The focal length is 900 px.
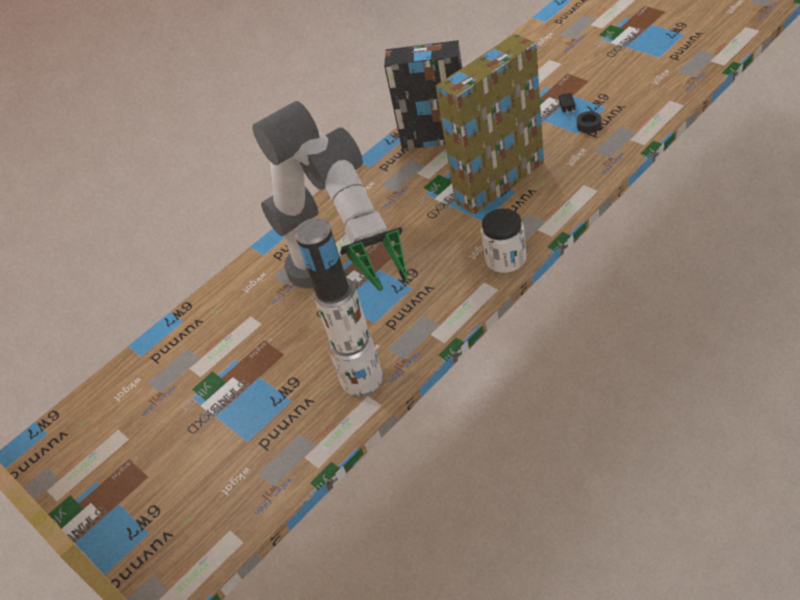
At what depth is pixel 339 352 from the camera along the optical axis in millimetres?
1470

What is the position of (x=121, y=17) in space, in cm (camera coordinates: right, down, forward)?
(-121.4, -123.1, 391.7)

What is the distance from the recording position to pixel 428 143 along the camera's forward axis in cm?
195.3

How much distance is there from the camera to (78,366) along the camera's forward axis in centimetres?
257.2

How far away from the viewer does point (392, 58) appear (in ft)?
5.979

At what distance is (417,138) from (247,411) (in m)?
0.730

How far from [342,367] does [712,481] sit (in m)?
0.995

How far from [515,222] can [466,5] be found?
7.032 ft

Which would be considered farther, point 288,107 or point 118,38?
point 118,38

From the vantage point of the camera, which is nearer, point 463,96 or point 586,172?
point 463,96

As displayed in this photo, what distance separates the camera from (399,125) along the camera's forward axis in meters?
1.920

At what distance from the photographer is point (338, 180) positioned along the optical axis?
140.4cm

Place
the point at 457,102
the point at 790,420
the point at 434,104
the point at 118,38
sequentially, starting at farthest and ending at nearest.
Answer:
the point at 118,38 → the point at 790,420 → the point at 434,104 → the point at 457,102

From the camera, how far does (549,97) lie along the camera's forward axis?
2.005 meters

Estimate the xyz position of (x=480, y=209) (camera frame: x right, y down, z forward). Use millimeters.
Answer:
(161, -181, 1798)

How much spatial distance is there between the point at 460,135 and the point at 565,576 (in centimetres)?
96.3

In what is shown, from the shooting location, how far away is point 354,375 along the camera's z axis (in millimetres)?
1493
